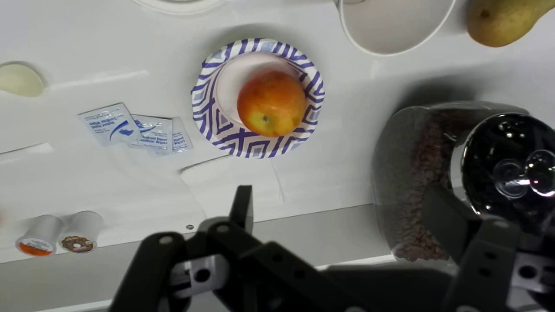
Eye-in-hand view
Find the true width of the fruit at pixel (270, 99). 7.4cm
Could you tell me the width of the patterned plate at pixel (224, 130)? 14.0cm
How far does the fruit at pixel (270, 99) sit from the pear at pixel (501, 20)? 23.3cm
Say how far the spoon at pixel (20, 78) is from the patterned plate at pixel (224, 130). 22.0cm
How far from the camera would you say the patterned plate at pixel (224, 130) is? 38.2cm
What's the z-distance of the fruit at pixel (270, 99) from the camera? 32.8cm
